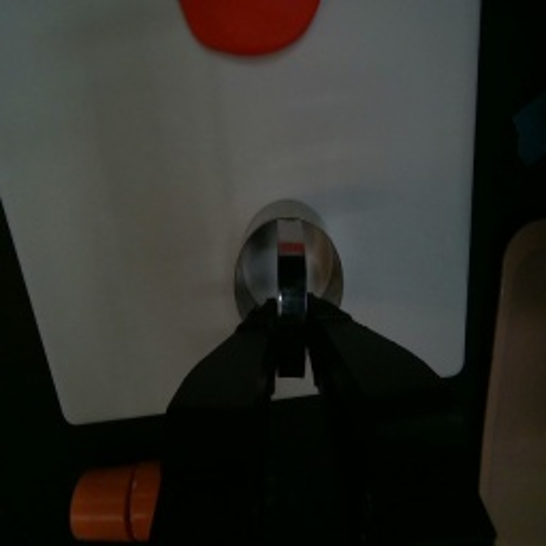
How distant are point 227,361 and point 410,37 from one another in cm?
17.4

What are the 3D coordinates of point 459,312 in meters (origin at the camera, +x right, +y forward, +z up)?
(0.125, 0.220, -0.019)

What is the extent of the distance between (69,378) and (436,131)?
27.2 cm

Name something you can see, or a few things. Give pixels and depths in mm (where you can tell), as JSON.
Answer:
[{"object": "dough", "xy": [248, 22], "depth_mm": 179}, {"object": "cutter", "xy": [288, 231]}]

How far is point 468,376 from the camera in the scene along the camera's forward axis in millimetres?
231

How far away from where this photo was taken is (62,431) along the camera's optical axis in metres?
0.25

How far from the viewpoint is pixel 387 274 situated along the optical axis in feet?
0.70

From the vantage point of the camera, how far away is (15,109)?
0.645 ft

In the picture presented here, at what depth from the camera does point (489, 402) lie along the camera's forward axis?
23.3cm

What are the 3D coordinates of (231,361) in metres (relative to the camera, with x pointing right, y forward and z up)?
(-0.011, 0.092, -0.018)

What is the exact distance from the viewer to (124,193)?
0.20 metres

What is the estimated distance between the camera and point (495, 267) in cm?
21.3

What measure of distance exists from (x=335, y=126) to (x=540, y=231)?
135mm

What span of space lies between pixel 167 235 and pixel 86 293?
6.5 cm

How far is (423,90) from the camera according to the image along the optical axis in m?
0.19
